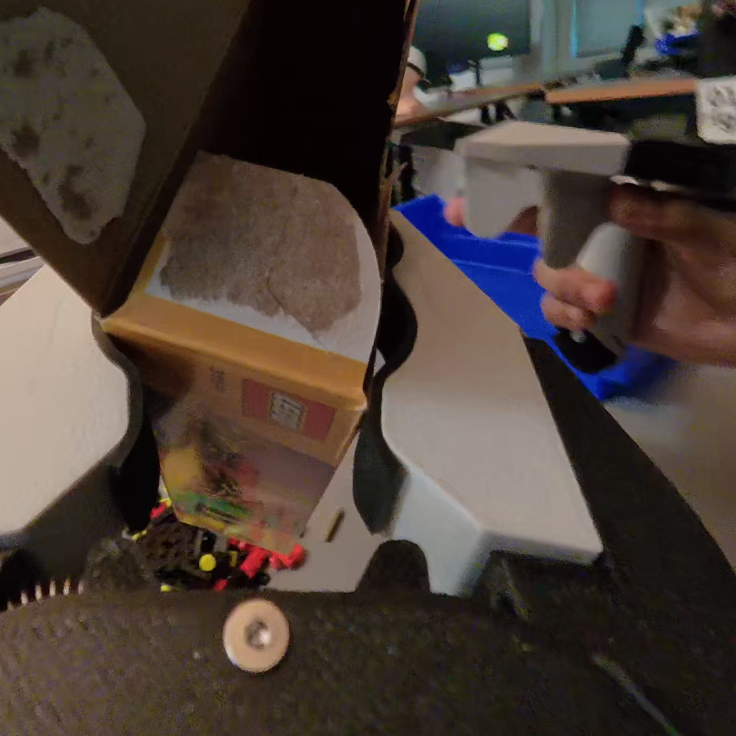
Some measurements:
What distance separates point (46, 357) from the camera in centimeters? A rough figure will do. Don't use digits. Eight centimetres.
Camera-to-yellow lego box near (249, 423) range in centimeters? A rough figure will do. Don't use digits. Nine centimetres.
For this image, determine the depth of point (165, 391). I need it in centimeters. A rough figure will do. Don't use digits. Nine centimetres.
Would point (636, 125) be more than 400 centimetres from the camera in this shot? Return a boolean. False
Give me the depth of point (520, 240). I need it in centimeters. A rough figure will do. Don't use digits. Sixty-one centimetres.
How far into the scene is point (517, 333), counting from the camera in centimeters? A rough figure will do. Don't use digits. Ten centimetres.
How far back from the lens is point (267, 468) in centimeters? A rough figure will do. Don't use digits. Eleven centimetres.
How far off is point (201, 62) from whoever took this picture in centimeters? A rough figure will do. Don't use digits. Eight centimetres.
